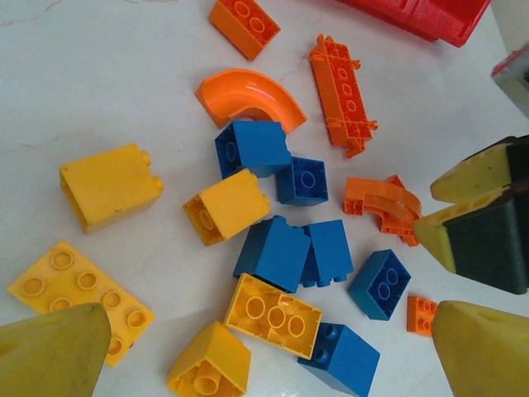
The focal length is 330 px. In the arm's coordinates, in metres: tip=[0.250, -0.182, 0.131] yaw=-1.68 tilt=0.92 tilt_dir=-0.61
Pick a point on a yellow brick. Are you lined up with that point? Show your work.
Yellow brick: pixel (63, 280)
Spot straight below the gripper: (163, 314)
Offset right in the image ≈ -0.053 m
Offset up in the image ≈ 0.016 m
Image right, in the arm's axes = (cos(yaw), sin(yaw)) = (cos(-1.68), sin(-1.68)) = (-0.109, -0.994)
Image up, in the arm's axes = (-sin(yaw), cos(yaw)) = (0.994, -0.109)
Move = offset right × image right + offset up × image up = -0.053 × (-0.109, -0.994) + 0.016 × (0.994, -0.109) = (0.022, 0.051) m
New position = tip + move = (0.250, -0.182) + (0.022, 0.051) = (0.272, -0.131) m
Distance to move = √(0.022² + 0.051²) = 0.056 m
Lined up (within 0.02 m)? 0.056 ≥ 0.02, so no
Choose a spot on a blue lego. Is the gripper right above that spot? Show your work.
Blue lego: pixel (252, 145)
Spot straight below the gripper: (163, 314)
Offset right in the image ≈ 0.040 m
Offset up in the image ≈ 0.104 m
Image right, in the arm's axes = (cos(yaw), sin(yaw)) = (cos(-1.68), sin(-1.68)) = (-0.109, -0.994)
Image up, in the arm's axes = (-sin(yaw), cos(yaw)) = (0.994, -0.109)
Move = offset right × image right + offset up × image up = 0.040 × (-0.109, -0.994) + 0.104 × (0.994, -0.109) = (0.099, -0.051) m
New position = tip + move = (0.250, -0.182) + (0.099, -0.051) = (0.349, -0.233) m
Distance to move = √(0.099² + (-0.051)²) = 0.111 m
Lined up (within 0.02 m)? 0.111 ≥ 0.02, so no
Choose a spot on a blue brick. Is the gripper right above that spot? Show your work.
Blue brick: pixel (344, 361)
Spot straight below the gripper: (163, 314)
Offset right in the image ≈ 0.110 m
Offset up in the image ≈ -0.031 m
Image right, in the arm's axes = (cos(yaw), sin(yaw)) = (cos(-1.68), sin(-1.68)) = (-0.109, -0.994)
Image up, in the arm's axes = (-sin(yaw), cos(yaw)) = (0.994, -0.109)
Move = offset right × image right + offset up × image up = 0.110 × (-0.109, -0.994) + (-0.031) × (0.994, -0.109) = (-0.043, -0.106) m
New position = tip + move = (0.250, -0.182) + (-0.043, -0.106) = (0.207, -0.288) m
Distance to move = √((-0.043)² + (-0.106)²) = 0.114 m
Lined up (within 0.02 m)? 0.114 ≥ 0.02, so no
